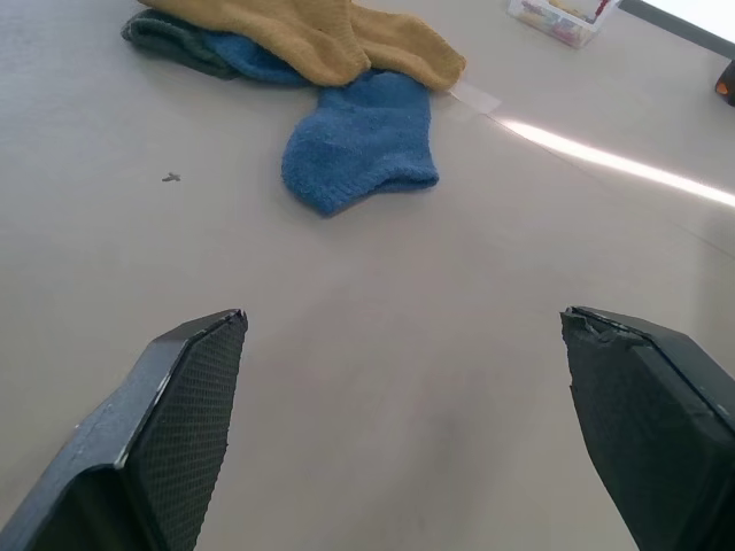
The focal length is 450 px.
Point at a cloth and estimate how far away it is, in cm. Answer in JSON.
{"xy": [154, 31], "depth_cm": 28.6}
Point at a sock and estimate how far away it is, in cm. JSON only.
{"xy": [361, 146], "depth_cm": 26.3}
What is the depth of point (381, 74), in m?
0.32
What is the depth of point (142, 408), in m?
0.06
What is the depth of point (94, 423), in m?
0.06
